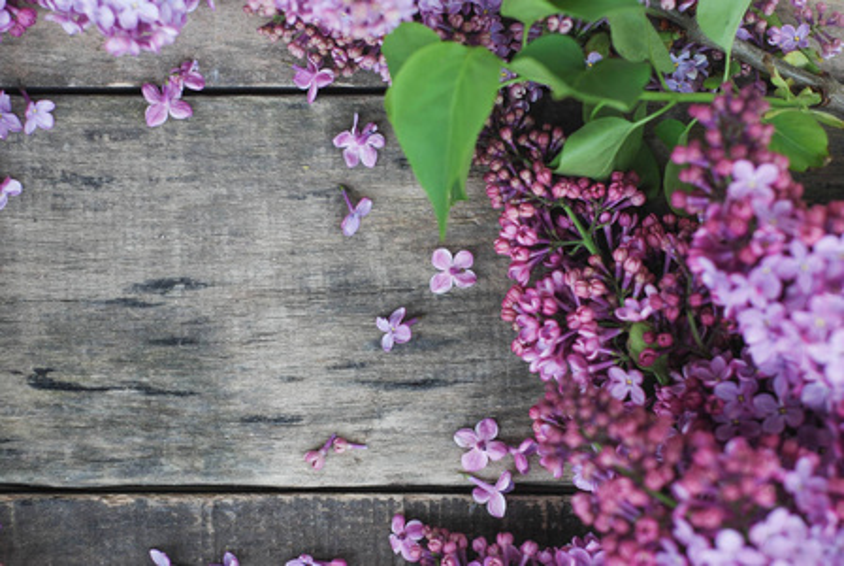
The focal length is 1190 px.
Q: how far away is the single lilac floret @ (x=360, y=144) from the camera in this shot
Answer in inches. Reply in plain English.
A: Seen from the camera, the single lilac floret @ (x=360, y=144) lies at a depth of 17.7 inches.
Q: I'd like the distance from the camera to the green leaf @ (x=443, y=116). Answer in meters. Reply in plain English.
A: Relative to the camera, the green leaf @ (x=443, y=116) sits at a depth of 0.356 meters.
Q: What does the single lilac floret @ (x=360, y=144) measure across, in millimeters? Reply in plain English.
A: The estimated width of the single lilac floret @ (x=360, y=144) is 19 millimeters.
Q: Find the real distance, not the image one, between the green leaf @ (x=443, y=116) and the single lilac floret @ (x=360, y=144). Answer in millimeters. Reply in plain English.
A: The distance separating the green leaf @ (x=443, y=116) and the single lilac floret @ (x=360, y=144) is roughly 100 millimeters.
